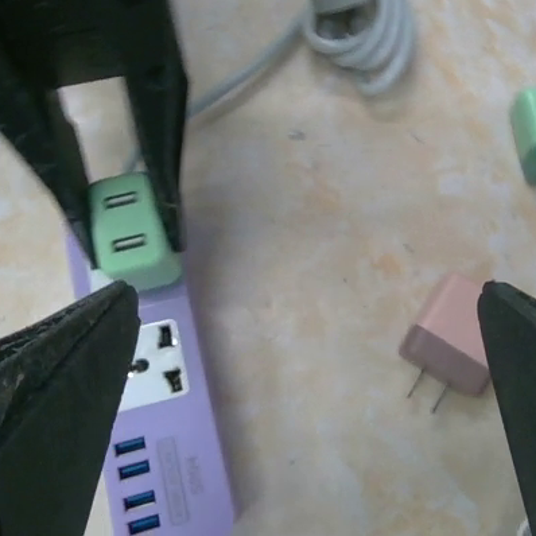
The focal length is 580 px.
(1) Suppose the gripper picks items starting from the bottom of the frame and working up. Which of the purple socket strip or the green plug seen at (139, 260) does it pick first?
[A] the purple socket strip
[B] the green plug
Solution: [A]
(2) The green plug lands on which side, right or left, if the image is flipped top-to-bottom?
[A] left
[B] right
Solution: [A]
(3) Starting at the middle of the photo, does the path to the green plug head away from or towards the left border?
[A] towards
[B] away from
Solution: [A]
